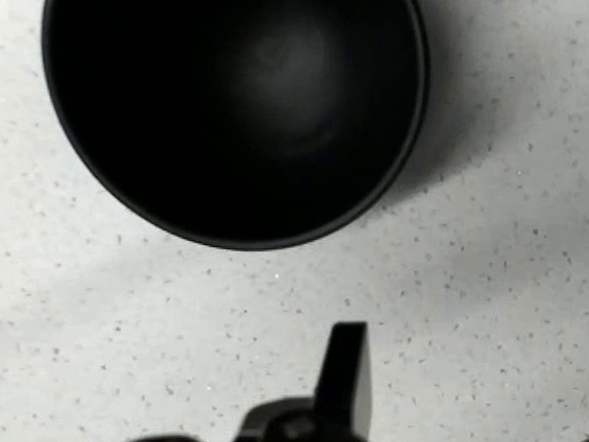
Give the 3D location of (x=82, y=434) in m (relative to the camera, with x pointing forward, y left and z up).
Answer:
(0.375, 0.097, -0.100)

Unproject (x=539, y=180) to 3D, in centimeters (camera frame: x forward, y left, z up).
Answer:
(30.9, -10.2, 1.7)

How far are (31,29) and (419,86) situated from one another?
0.163 metres

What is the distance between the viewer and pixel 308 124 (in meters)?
0.309

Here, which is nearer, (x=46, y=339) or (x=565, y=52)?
(x=565, y=52)

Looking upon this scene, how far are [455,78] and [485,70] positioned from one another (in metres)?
0.012

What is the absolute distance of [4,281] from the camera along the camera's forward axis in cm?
35.7

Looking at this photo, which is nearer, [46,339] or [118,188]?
[118,188]

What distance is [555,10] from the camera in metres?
0.288

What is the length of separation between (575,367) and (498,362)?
0.036 m

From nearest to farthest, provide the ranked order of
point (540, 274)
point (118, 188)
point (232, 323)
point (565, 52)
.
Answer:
point (118, 188) < point (565, 52) < point (540, 274) < point (232, 323)

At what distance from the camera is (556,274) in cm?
31.9

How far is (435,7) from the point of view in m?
0.295

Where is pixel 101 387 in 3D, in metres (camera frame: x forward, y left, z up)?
(0.366, 0.086, -0.077)

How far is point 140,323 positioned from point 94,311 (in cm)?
2.0

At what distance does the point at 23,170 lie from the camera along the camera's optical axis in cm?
34.0

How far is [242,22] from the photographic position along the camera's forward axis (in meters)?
0.302

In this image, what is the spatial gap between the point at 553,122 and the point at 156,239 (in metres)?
0.173

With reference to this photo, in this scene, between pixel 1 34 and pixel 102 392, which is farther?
pixel 102 392

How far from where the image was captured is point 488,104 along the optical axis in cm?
30.3

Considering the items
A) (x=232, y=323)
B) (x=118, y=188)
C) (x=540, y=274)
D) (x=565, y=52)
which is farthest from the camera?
(x=232, y=323)

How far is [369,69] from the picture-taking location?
28.8 centimetres

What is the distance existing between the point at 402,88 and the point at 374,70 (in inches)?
1.19
